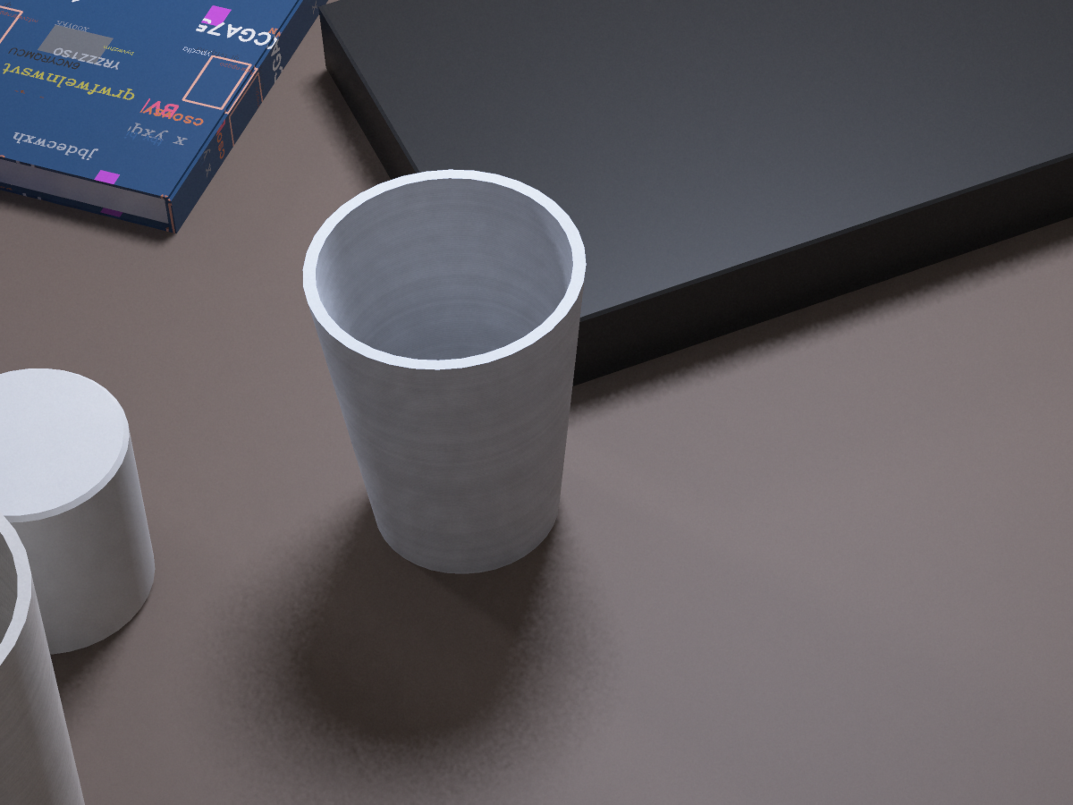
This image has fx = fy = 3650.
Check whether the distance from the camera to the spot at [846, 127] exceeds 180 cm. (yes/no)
No
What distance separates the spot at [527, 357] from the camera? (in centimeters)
Approx. 84.2 cm
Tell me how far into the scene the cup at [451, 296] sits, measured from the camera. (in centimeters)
Approx. 90.1 cm
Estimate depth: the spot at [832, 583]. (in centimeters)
Approx. 89.5 cm
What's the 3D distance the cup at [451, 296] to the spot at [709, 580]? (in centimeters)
Approx. 9.5 cm
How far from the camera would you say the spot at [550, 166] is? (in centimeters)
Approx. 96.7 cm
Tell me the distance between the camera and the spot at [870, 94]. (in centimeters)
Approx. 98.0 cm
